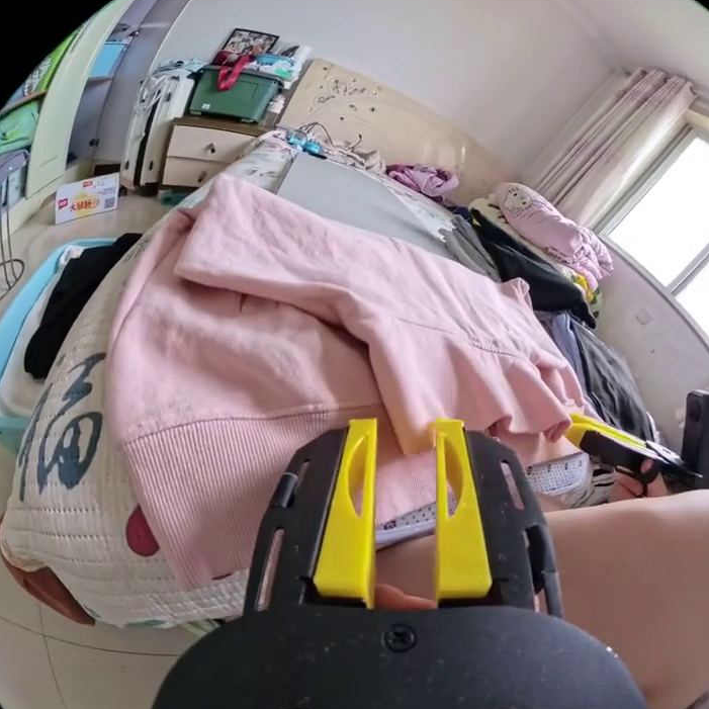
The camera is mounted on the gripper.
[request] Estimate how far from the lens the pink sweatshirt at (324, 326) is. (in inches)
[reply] 9.2 inches
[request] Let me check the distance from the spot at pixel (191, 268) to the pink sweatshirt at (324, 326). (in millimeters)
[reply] 130 millimeters
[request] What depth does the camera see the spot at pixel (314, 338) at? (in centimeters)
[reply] 21.9 centimeters
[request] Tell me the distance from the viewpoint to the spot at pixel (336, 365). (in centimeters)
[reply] 20.9 centimeters
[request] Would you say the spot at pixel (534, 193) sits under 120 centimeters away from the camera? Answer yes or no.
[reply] no
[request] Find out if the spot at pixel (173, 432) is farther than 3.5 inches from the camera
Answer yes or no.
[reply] yes
